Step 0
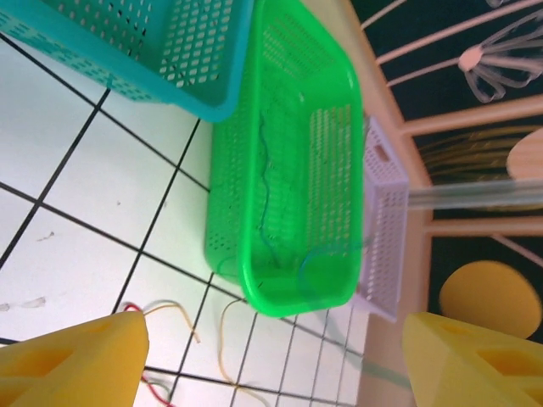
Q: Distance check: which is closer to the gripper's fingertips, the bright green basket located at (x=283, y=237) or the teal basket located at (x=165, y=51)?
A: teal basket
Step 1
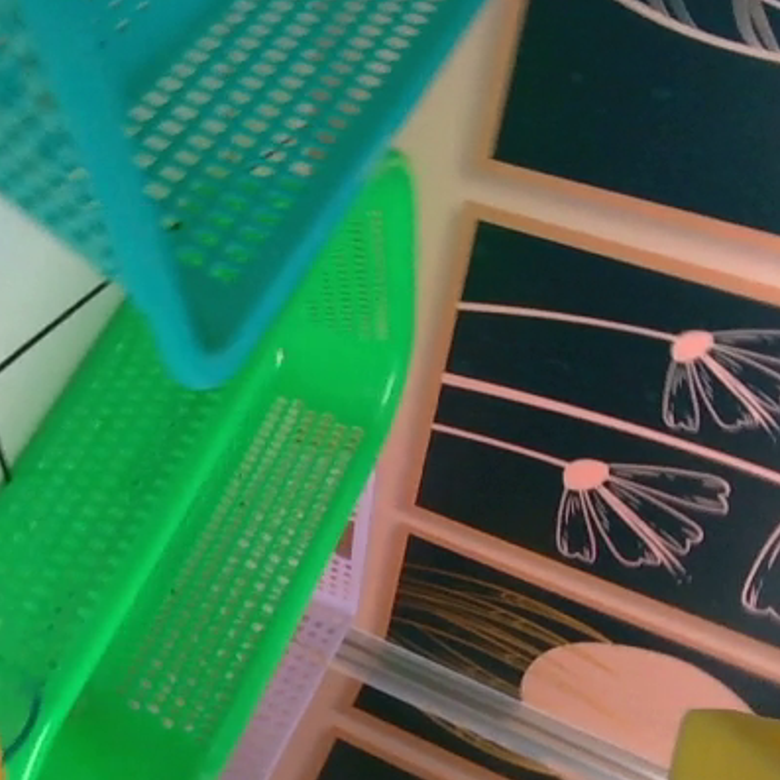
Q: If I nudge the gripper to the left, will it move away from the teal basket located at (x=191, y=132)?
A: no
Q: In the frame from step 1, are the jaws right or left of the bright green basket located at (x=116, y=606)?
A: right
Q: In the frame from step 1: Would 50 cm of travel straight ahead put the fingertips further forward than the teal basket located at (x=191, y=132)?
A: yes
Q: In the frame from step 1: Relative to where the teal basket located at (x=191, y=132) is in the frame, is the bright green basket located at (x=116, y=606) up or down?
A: down
